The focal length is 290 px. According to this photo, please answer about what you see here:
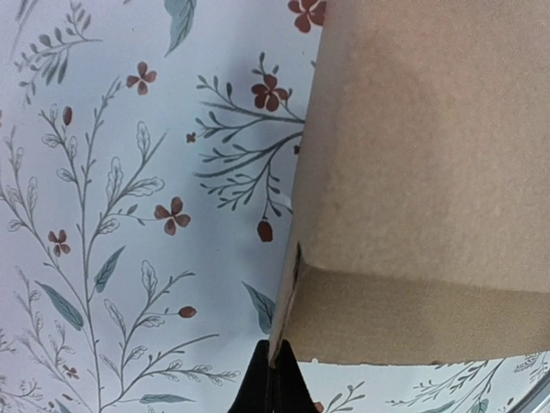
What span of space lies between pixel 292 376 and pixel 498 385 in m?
0.169

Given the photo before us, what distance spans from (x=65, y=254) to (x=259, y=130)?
4.13 inches

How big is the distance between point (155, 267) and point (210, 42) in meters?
0.090

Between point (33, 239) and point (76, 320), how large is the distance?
0.046 m

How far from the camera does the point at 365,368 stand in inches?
4.70

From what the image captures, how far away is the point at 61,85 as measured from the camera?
98 mm

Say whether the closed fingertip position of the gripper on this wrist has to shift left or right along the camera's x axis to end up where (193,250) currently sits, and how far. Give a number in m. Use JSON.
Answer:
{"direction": "left", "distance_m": 0.031}

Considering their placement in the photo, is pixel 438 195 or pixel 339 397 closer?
pixel 438 195

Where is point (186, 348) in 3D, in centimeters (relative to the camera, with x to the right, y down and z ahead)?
(-4.0, 6.7, 11.9)

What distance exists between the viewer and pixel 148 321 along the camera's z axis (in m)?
0.117

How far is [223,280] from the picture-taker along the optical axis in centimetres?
11.2

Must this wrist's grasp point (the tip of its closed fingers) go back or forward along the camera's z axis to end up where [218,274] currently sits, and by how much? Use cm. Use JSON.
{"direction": "forward", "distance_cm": 1.9}

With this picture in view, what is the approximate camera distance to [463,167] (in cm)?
6.0

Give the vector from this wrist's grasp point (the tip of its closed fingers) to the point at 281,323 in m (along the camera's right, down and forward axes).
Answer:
(0.003, -0.005, 0.014)

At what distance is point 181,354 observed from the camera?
120 millimetres

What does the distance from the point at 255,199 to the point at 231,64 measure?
50 millimetres

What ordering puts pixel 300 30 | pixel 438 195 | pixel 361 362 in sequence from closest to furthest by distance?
pixel 438 195
pixel 300 30
pixel 361 362

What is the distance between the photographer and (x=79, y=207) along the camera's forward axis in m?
0.108

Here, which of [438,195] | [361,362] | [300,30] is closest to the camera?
[438,195]

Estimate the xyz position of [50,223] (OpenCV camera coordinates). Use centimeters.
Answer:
(-10.3, 1.0, 10.9)

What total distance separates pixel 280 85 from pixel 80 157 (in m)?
0.086

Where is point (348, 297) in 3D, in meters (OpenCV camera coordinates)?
(0.028, 0.035, 0.102)

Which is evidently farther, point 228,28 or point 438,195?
point 228,28

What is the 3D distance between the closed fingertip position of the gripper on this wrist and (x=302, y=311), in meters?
0.019

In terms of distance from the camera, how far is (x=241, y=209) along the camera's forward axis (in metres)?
0.107

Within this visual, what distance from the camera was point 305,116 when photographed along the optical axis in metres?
0.100
